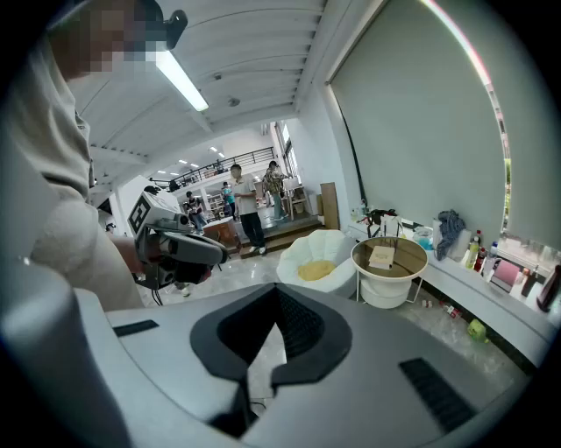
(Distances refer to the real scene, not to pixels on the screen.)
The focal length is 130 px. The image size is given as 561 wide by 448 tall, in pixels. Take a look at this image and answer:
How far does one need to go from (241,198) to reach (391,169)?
85.72 inches

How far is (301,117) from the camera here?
8.339 feet

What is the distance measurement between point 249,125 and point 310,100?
1.394 m

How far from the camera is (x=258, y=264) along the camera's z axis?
2201 millimetres

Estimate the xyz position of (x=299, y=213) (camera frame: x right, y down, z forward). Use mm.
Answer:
(611, -197, 3855)

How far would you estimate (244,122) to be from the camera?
8.155 ft

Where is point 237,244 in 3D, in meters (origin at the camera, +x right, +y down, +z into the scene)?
(-0.905, 0.557, 2.870)

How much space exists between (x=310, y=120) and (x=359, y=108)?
1.162 metres

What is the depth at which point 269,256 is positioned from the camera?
236.6 centimetres

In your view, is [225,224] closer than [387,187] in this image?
No

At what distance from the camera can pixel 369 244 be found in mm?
1151

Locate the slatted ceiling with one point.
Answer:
(263, 45)

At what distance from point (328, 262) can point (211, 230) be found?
7.515 feet

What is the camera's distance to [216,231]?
100.64 inches

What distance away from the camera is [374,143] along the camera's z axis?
1285 mm

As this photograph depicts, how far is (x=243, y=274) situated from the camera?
2018mm

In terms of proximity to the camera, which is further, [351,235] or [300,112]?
[300,112]

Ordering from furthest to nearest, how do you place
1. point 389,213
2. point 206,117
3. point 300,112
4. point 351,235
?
point 300,112
point 206,117
point 351,235
point 389,213

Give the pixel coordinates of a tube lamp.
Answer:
(181, 79)
